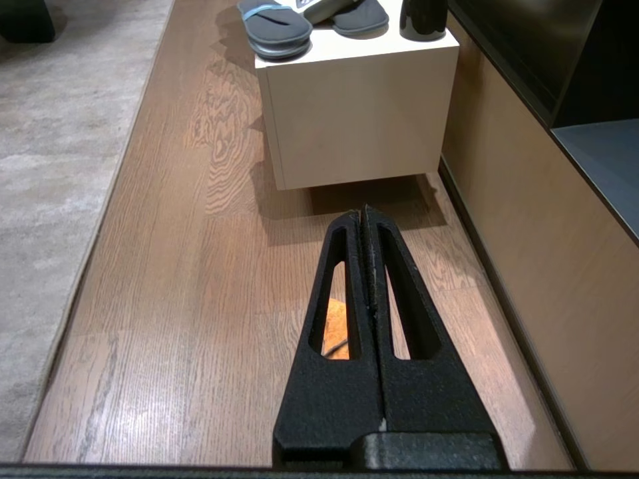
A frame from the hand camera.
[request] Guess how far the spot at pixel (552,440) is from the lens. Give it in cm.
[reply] It's about 71.2 centimetres away.
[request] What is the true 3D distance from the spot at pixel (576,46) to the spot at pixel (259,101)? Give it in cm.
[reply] approx 109.0 centimetres
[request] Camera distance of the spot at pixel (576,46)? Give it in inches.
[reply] Close to 22.6 inches.
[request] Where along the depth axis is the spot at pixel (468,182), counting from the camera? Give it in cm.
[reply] Roughly 97.3 centimetres from the viewpoint.
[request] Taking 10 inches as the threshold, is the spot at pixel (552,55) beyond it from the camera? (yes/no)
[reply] yes
